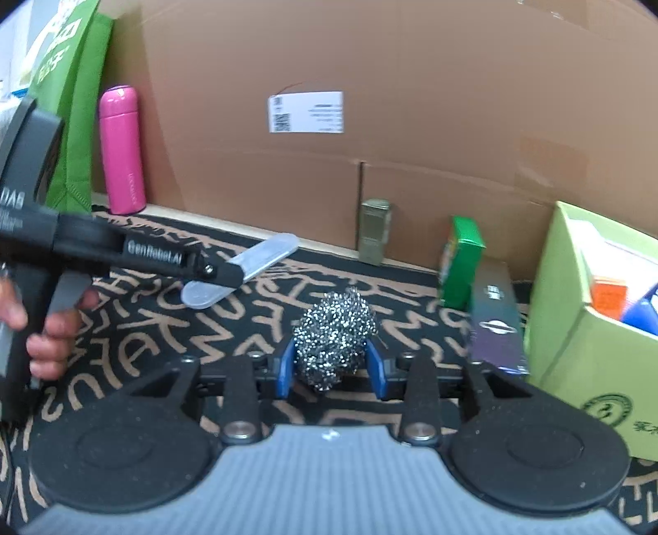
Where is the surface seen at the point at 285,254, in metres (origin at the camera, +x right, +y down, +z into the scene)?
(-0.047, -0.014, 0.325)

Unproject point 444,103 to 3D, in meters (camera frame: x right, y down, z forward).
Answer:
(0.103, -0.148, 0.231)

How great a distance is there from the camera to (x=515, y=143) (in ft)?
0.726

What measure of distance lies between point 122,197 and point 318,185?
33.1 cm

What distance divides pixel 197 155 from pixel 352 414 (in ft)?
1.223

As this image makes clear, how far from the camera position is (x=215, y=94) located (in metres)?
0.314

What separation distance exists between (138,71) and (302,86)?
12.14 inches

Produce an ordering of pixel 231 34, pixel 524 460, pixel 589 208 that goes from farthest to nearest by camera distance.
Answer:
1. pixel 231 34
2. pixel 589 208
3. pixel 524 460

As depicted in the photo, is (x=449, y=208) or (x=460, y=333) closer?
(x=460, y=333)

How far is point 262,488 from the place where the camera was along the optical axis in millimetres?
41

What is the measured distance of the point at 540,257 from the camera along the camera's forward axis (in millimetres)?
260

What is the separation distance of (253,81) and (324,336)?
0.978ft

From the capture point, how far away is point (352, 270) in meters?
0.309

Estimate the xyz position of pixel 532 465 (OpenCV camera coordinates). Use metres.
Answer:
(0.038, 0.037, 0.039)

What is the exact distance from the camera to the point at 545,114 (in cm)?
19.5

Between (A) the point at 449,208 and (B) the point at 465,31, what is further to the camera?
(A) the point at 449,208

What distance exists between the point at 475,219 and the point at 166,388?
0.946 ft

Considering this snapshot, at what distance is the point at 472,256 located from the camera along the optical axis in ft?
0.750

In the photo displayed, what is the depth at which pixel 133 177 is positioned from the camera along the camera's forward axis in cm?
39.2

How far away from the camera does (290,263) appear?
0.315 meters

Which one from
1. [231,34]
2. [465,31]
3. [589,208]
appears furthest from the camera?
[231,34]

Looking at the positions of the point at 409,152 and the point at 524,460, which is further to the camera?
the point at 409,152

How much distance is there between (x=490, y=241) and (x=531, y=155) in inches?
3.80
